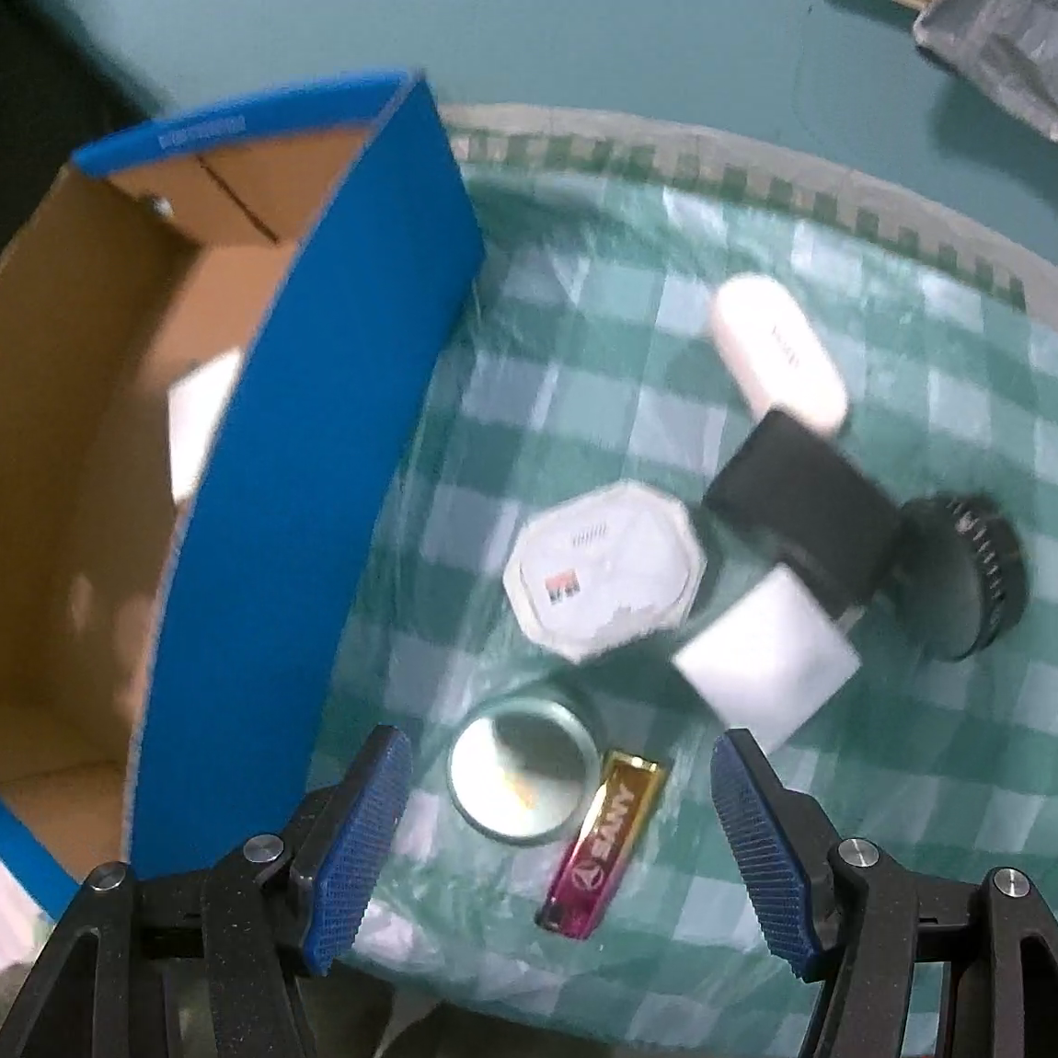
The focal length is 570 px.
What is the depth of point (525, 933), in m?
0.205
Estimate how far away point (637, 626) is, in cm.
19.1
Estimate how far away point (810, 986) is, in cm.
19.0
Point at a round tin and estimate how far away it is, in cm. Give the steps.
Position in the image: (524, 762)
Endpoints: (472, 717), (573, 818)
Size in pixels = sqrt((573 - 472)**2 + (818 - 717)**2) = 143 px
Actual size ~ 3.9 cm
Distance = focal length * actual size / size in pixels = 570 * 3.9 / 143 = 15.5 cm
